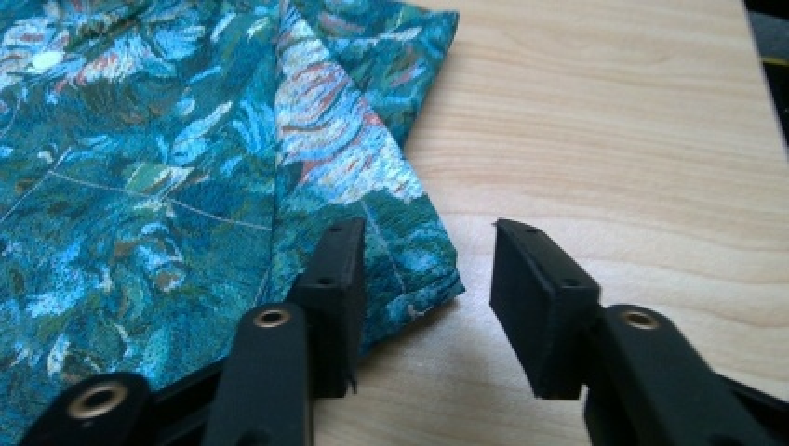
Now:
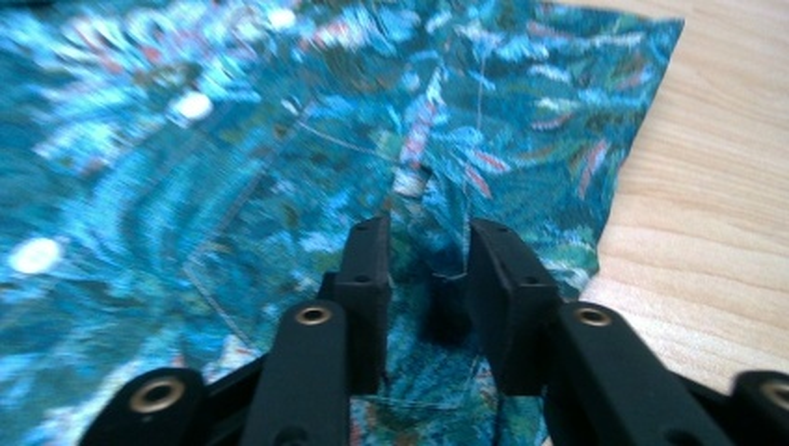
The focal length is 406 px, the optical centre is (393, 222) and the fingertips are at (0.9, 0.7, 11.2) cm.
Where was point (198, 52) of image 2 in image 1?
out of view
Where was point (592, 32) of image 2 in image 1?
[379, 23]
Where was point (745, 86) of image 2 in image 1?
[552, 39]
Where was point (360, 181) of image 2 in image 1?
[91, 227]
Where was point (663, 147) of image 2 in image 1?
[457, 121]
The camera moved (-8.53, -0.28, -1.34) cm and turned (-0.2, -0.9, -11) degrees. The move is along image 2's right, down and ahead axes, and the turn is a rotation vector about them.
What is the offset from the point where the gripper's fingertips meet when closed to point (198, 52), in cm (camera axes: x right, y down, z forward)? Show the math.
Match in image 1: out of view, so can't triangulate
Estimated depth ≈ 19.2 cm
Right of the camera = (x - centre x) * depth / focal length = (198 - 393) * 19.2 / 406 = -9.2 cm
Down from the camera = (y - centre y) * depth / focal length = (52 - 222) * 19.2 / 406 = -8.0 cm
Offset = (right, down, depth) - fingertips = (-9.2, -8.0, 19.2) - (0.9, 0.7, 11.2) = (-10.1, -8.7, 8.0) cm
Between the fingers? no
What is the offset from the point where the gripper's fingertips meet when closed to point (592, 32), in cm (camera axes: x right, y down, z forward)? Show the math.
Match in image 1: (379, 23)
Lens distortion: small
Corrected for the turn = (379, 23) rotated by (0.2, 0.9, 11) degrees = (424, 23)
Parallax in x = 424 - 592 = -168 px
Pixels from centre = 424 - 393 = 31 px
Depth = (focal length * move right - pixels from centre * move ahead) / parallax = (406 * (-8.53) - 31 * (-1.34)) / (-168) = (-3463.18 - (-41.54)) / (-168) = -3421.64 / (-168) = 20.4 cm
Right of the camera ≈ 10.1 cm
Down from the camera ≈ -9.7 cm
Offset = (right, down, depth) - fingertips = (10.1, -9.7, 20.4) - (0.9, 0.7, 11.2) = (9.2, -10.4, 9.2) cm
Between the fingers? no
